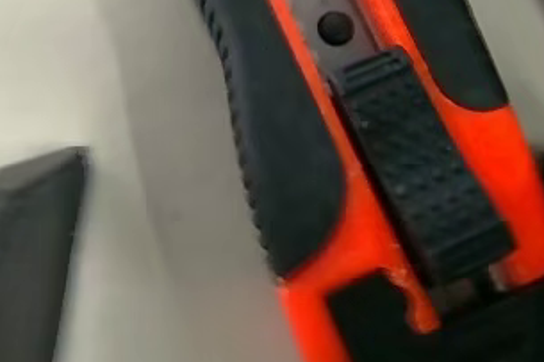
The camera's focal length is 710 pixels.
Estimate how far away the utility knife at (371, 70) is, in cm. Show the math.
True size ≈ 3.5 cm
Edge pixels: (233, 120), (478, 33)
Apparent size = √((478 - 233)² + (120 - 33)²) = 260 px
Distance from the camera = focal length · true size / apparent size = 710 · 3.5 / 260 = 9.6 cm
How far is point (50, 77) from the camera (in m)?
0.107
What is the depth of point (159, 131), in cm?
10.7
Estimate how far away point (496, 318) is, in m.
0.088
